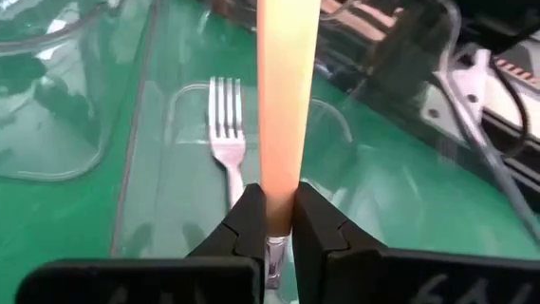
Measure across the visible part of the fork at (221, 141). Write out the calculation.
Actual size ≈ 2.6 cm
Opposite edges: (209, 143), (245, 140)
Size in pixels = √((245 - 209)² + (143 - 140)²) = 36 px
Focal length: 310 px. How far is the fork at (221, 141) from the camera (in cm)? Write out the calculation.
Distance from the camera = focal length · actual size / size in pixels = 310 · 2.6 / 36 = 22.4 cm
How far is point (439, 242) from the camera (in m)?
0.23
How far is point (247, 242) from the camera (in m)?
0.07
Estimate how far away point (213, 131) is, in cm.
22.2
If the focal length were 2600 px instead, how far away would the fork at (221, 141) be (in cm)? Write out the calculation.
Distance from the camera = focal length · actual size / size in pixels = 2600 · 2.6 / 36 = 187.8 cm
